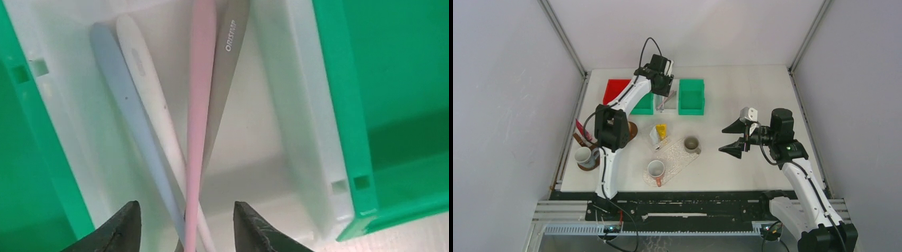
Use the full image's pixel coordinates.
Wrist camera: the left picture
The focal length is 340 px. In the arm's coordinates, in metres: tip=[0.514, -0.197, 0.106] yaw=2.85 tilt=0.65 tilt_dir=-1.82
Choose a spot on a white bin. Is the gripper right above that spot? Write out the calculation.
White bin: at (266, 133)
Going straight down, the gripper lands at: (190, 182)
Offset right in the image ≈ 0.048 m
Offset up in the image ≈ 0.021 m
Image right, in the arm's axes = (cos(yaw), sin(yaw)) = (cos(2.85), sin(2.85)) = (-0.958, 0.287)
Image up, in the arm's axes = (-sin(yaw), cos(yaw)) = (-0.287, -0.958)
Move = offset right · image right + offset up · image up = 0.048 · (-0.958, 0.287) + 0.021 · (-0.287, -0.958) = (-0.052, -0.006) m
Target = tip + move = (0.514, -0.197) + (-0.052, -0.006) = (0.462, -0.203) m
Length of the move = √((-0.052)² + (-0.006)²) = 0.052 m
Lined up (within 0.02 m)? 0.052 ≥ 0.02, so no
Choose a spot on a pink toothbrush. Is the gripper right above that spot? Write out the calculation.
Pink toothbrush: at (199, 133)
Going straight down, the gripper lands at: (190, 182)
Offset right in the image ≈ 0.005 m
Offset up in the image ≈ 0.025 m
Image right, in the arm's axes = (cos(yaw), sin(yaw)) = (cos(2.85), sin(2.85)) = (-0.958, 0.287)
Image up, in the arm's axes = (-sin(yaw), cos(yaw)) = (-0.287, -0.958)
Move = offset right · image right + offset up · image up = 0.005 · (-0.958, 0.287) + 0.025 · (-0.287, -0.958) = (-0.012, -0.023) m
Target = tip + move = (0.514, -0.197) + (-0.012, -0.023) = (0.502, -0.220) m
Length of the move = √((-0.012)² + (-0.023)²) = 0.026 m
Lined up (within 0.02 m)? 0.026 ≥ 0.02, so no
